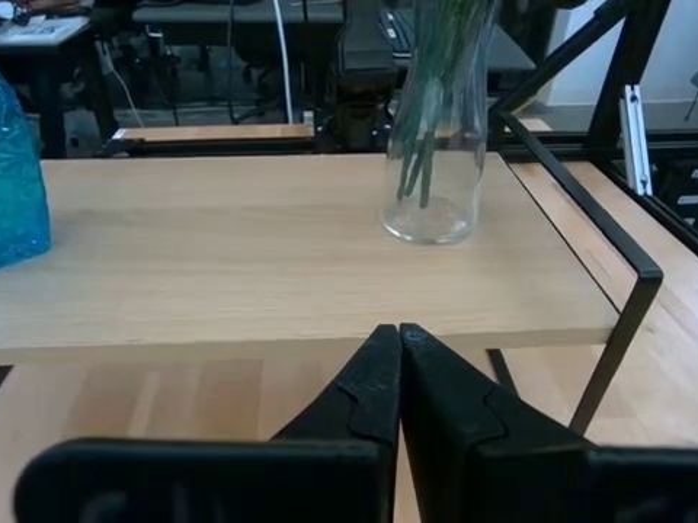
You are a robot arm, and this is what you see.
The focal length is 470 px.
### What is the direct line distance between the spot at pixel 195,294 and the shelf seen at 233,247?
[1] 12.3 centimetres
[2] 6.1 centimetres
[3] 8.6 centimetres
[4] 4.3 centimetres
4

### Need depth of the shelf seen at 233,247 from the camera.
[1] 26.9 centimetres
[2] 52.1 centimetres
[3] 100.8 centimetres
1

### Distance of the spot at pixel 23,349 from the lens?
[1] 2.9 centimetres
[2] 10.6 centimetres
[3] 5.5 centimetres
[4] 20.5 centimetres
4

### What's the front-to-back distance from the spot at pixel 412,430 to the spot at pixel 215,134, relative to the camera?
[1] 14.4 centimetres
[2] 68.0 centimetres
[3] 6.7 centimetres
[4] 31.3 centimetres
2

